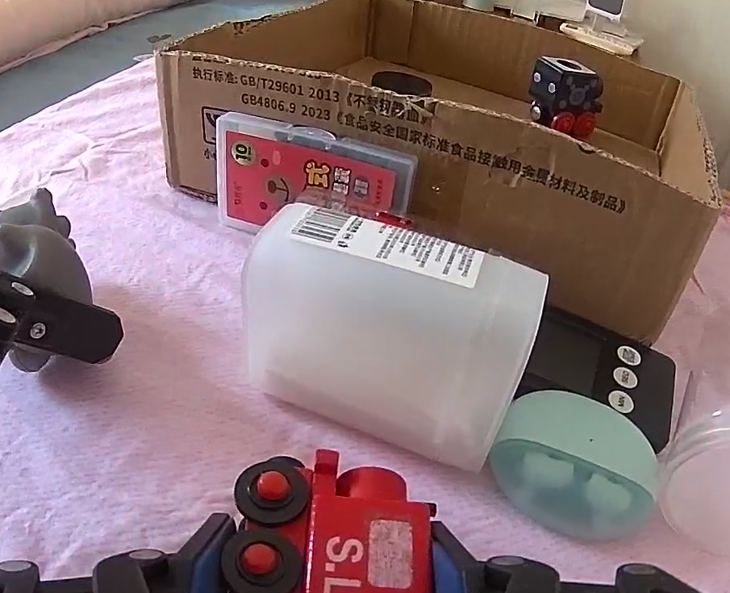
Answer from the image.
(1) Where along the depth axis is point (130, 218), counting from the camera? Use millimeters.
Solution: 278 mm.
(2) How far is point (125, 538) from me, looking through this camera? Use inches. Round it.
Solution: 6 in.
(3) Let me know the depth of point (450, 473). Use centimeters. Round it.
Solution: 18 cm.
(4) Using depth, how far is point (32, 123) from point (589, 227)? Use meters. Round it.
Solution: 0.36 m.
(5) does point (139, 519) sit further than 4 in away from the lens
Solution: Yes.
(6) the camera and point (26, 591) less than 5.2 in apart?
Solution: Yes.
